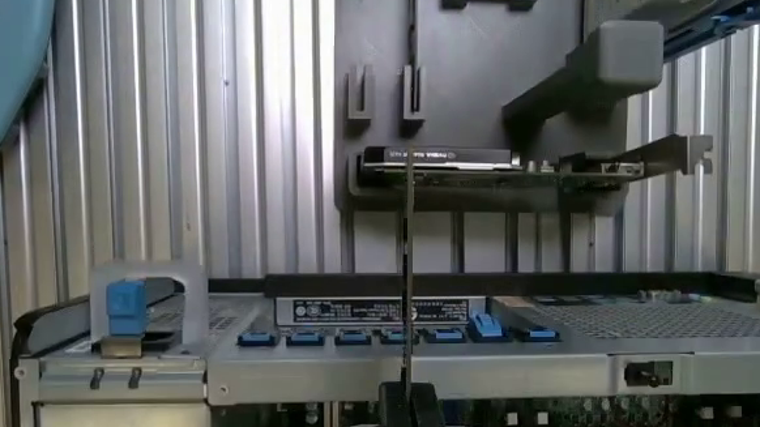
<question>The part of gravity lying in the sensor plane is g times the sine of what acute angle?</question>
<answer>5°</answer>
